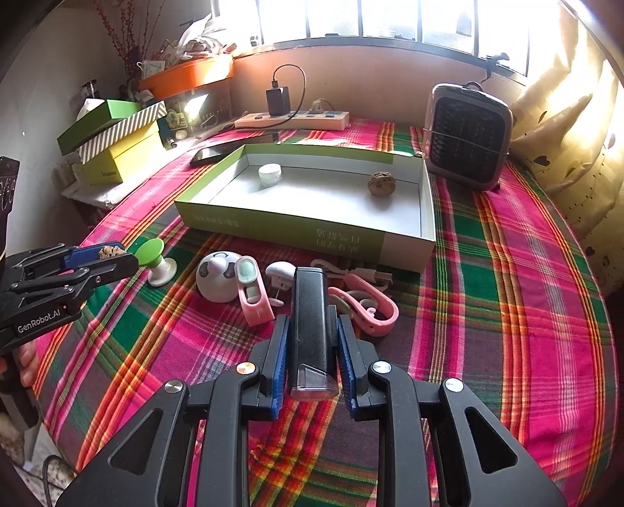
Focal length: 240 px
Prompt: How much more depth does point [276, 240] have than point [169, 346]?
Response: 5.5 cm.

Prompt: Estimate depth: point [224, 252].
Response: 17.9 cm.

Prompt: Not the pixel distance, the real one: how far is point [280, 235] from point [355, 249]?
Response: 6.2 cm.

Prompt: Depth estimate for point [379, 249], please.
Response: 17.0 cm.

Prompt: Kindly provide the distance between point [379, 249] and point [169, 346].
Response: 17.2 cm.

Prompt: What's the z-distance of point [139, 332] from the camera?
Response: 15.5 cm.

